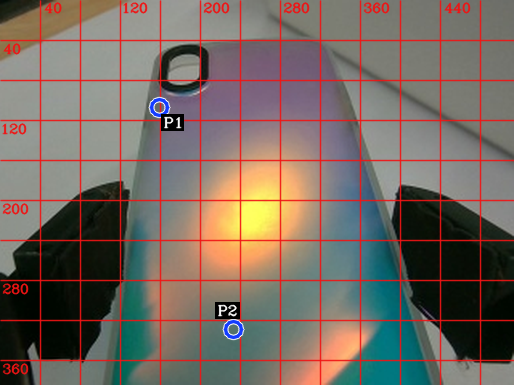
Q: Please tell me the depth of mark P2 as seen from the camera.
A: roughly 7.0 cm
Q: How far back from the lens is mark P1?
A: roughly 10.7 cm
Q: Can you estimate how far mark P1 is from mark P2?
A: roughly 7.1 cm
